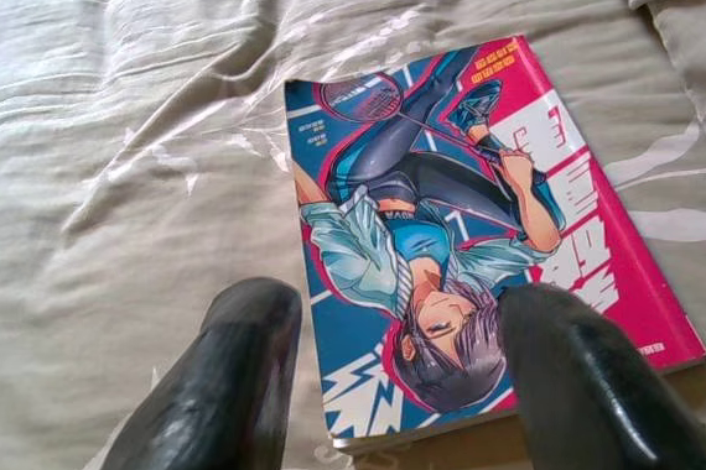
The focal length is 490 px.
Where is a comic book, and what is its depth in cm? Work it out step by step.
Pixel: (452, 183)
Edges: (308, 269), (620, 202)
Size in the image = sqrt((620 - 308)**2 + (269 - 202)**2) = 319 px
True size ~ 14.3 cm
Depth = focal length * true size / size in the image = 490 * 14.3 / 319 = 22.0 cm
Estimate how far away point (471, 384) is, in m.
0.191
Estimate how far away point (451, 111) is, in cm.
26.6
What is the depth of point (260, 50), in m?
0.350
